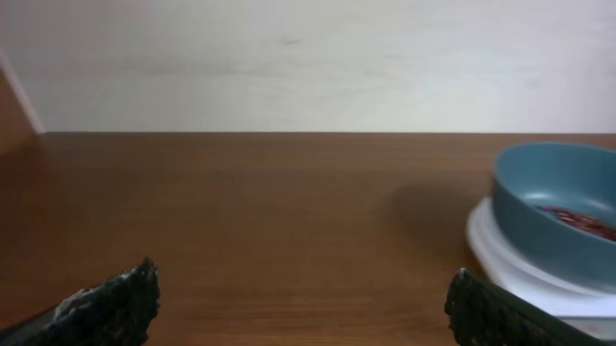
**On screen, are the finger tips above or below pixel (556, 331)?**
above

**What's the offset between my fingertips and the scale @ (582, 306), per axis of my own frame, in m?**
0.224 m right, 0.136 m down and 0.109 m forward

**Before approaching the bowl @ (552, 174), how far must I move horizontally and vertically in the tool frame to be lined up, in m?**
0.266 m right and 0.077 m down

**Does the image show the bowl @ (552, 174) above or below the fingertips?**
above

